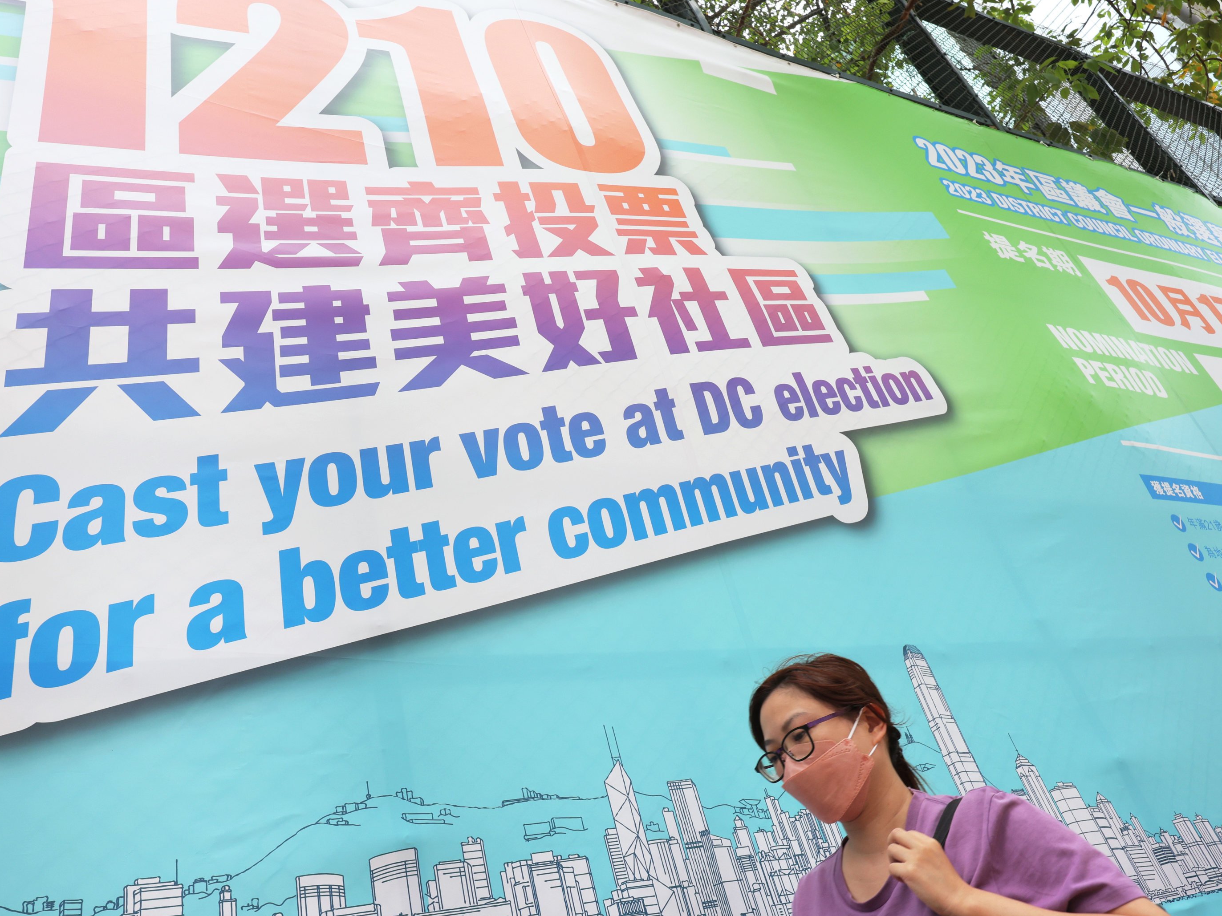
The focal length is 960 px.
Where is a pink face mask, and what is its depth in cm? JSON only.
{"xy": [830, 779], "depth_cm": 128.3}
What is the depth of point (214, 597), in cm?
167.0
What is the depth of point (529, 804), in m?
1.710
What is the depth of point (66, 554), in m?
1.609
